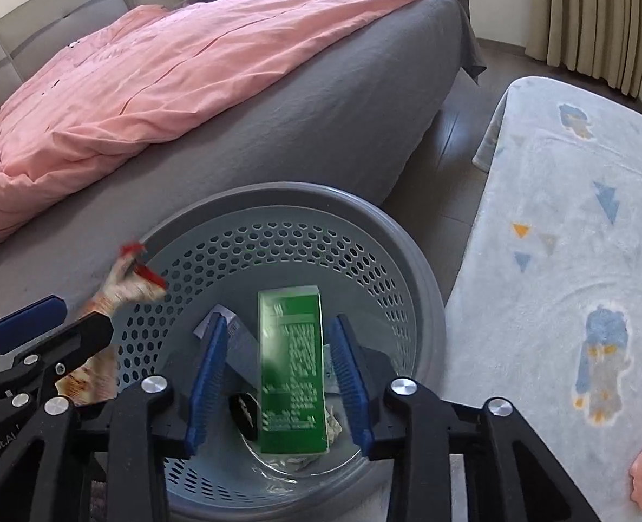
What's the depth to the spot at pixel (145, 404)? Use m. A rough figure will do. 0.07
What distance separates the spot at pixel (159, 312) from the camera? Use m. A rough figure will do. 0.29
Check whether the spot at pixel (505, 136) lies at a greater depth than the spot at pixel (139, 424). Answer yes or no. yes
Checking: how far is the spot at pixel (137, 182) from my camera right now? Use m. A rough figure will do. 0.31
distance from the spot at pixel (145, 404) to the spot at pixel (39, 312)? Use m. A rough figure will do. 0.13
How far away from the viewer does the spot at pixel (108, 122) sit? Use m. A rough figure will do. 0.29
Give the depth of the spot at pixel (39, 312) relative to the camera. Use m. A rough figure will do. 0.13
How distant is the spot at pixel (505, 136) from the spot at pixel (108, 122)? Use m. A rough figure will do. 0.43
